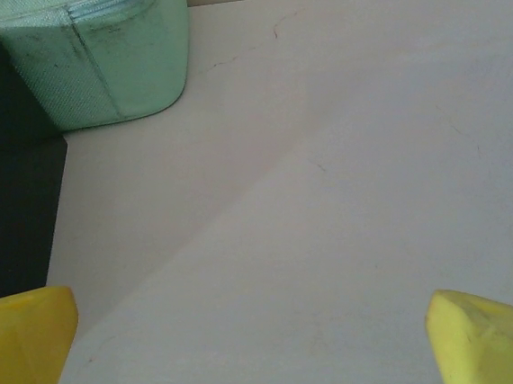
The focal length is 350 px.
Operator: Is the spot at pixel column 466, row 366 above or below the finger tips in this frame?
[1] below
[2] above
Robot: [1] below
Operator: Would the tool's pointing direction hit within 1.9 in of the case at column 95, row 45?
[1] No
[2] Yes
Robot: [1] No
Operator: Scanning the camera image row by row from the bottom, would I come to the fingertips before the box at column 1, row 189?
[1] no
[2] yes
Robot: [2] yes
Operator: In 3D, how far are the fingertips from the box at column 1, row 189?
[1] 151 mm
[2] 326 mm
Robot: [1] 151 mm
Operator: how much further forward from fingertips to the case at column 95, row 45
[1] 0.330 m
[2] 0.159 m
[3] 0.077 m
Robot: [2] 0.159 m
